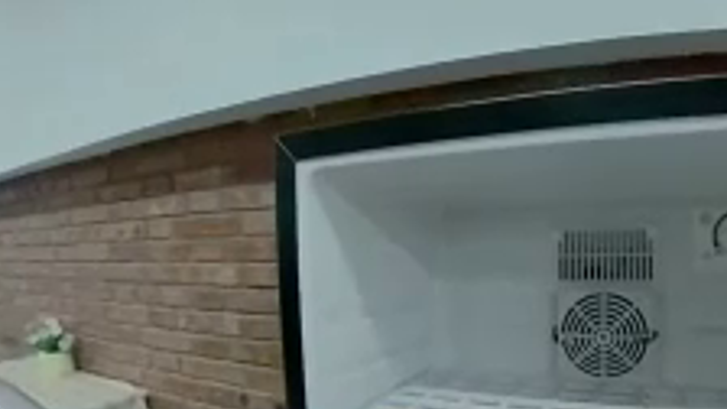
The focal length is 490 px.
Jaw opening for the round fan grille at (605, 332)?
0.083 m
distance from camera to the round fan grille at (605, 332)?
0.439 m
